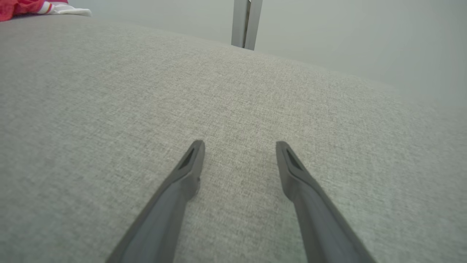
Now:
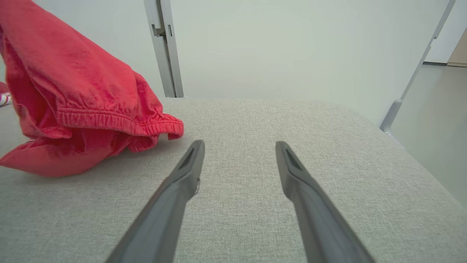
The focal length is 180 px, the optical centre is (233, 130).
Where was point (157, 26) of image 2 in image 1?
out of view
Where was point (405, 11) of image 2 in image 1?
out of view
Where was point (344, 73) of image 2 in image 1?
out of view
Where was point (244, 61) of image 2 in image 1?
[356, 23]
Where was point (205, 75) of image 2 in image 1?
[291, 34]
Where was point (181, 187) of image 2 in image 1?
on the gripper
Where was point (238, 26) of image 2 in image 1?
out of view
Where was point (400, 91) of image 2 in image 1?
out of view
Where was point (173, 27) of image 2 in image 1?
out of view
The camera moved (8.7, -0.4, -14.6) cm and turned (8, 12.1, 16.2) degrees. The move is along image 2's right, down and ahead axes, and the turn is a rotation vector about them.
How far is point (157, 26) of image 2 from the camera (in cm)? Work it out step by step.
Same point in image 1: out of view, so can't triangulate
Depth ≈ 60.5 cm
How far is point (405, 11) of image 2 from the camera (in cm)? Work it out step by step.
Same point in image 1: out of view, so can't triangulate
Depth ≈ 57.5 cm
